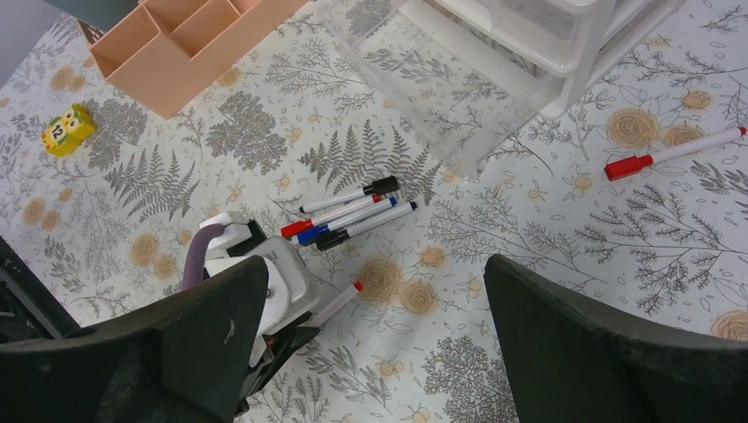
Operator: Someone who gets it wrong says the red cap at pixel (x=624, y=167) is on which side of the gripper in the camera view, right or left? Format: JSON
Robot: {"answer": "left"}
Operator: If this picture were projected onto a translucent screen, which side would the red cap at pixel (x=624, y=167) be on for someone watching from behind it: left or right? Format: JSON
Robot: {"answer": "left"}
